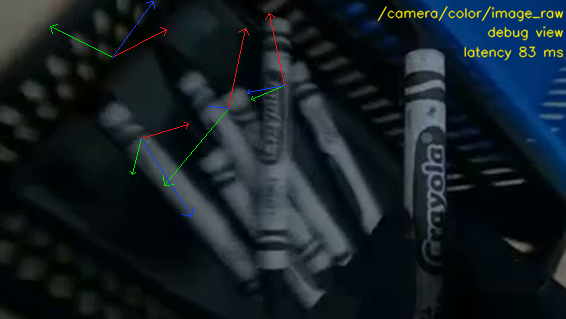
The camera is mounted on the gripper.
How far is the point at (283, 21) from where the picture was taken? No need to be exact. roughly 17 centimetres
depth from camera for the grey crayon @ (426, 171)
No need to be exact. roughly 10 centimetres
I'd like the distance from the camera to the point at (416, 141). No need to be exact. roughly 10 centimetres
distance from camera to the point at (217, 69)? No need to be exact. roughly 18 centimetres
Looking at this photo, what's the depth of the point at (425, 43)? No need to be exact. roughly 15 centimetres
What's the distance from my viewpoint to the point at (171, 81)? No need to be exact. roughly 18 centimetres
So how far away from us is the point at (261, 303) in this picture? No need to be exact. roughly 19 centimetres
